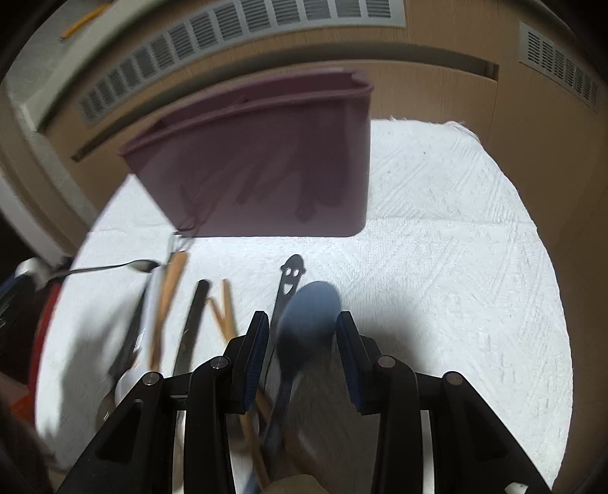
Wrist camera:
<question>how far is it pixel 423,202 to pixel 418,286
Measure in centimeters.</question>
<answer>8.2 cm</answer>
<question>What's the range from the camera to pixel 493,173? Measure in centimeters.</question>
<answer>18.1 cm</answer>
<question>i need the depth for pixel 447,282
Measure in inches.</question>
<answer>5.3 in</answer>
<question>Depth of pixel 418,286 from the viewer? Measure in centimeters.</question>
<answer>13.9 cm</answer>
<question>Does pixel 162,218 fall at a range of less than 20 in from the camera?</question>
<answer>yes</answer>
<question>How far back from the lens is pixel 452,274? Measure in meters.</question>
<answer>0.138 m</answer>
